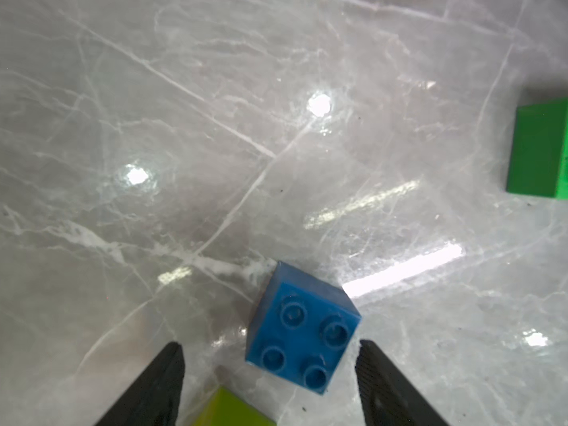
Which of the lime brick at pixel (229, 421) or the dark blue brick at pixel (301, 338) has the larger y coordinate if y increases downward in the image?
The lime brick.

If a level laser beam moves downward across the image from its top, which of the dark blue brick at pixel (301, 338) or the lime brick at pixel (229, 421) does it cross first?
The dark blue brick.

